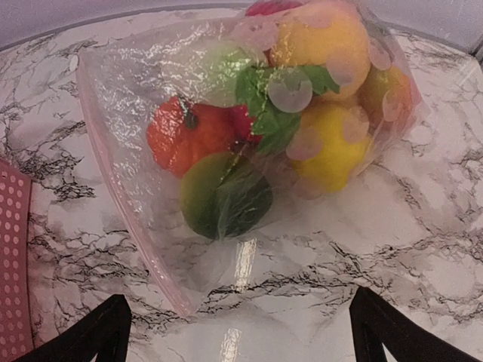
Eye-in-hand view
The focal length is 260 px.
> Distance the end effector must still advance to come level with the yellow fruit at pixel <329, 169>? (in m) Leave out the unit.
0.097
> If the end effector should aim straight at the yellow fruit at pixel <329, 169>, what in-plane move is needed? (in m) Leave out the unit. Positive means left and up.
[-0.063, 0.016]
